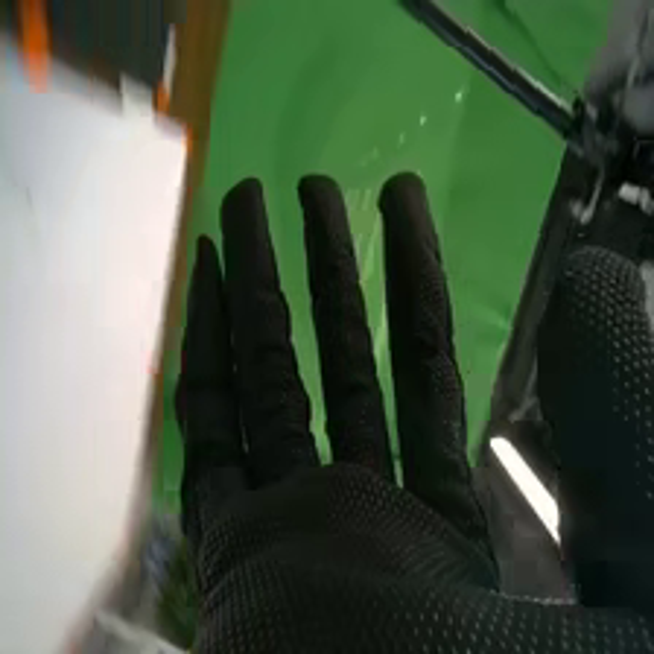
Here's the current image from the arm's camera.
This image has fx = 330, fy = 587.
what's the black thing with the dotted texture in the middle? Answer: It's a hand-shaped black glove or gloved hand with its fingers extended.
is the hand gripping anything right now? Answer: Nothing visible, the fingers are open
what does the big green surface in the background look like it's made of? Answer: It looks like a smooth sheet of fabric or plastic, but I can't tell which.
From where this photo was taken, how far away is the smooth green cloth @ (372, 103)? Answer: 112.6 cm.
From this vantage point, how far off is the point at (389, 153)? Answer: 113.0 cm.
